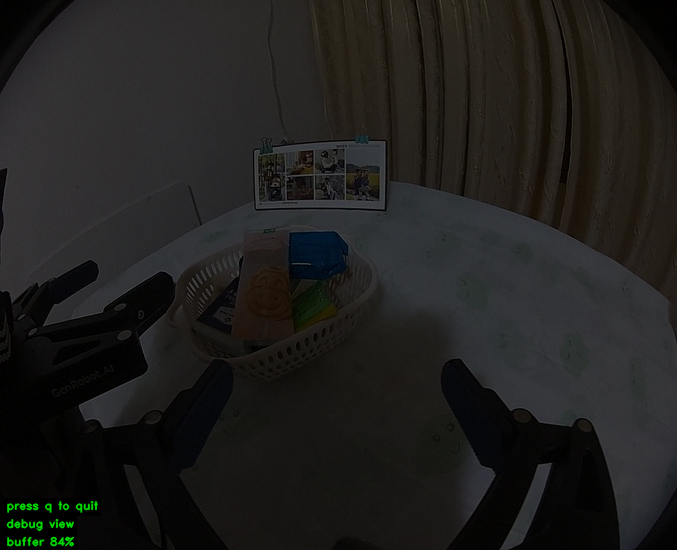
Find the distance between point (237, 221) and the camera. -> That's 20.1 inches.
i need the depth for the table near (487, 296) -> I'd say 10.9 inches.
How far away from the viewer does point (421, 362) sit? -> Depth: 8.6 inches.
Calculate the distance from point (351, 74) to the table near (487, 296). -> I'd say 43.9 inches.
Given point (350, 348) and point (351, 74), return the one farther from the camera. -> It's point (351, 74).
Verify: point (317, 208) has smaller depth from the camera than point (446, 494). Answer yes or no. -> no
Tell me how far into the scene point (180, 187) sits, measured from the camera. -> About 30.9 inches.
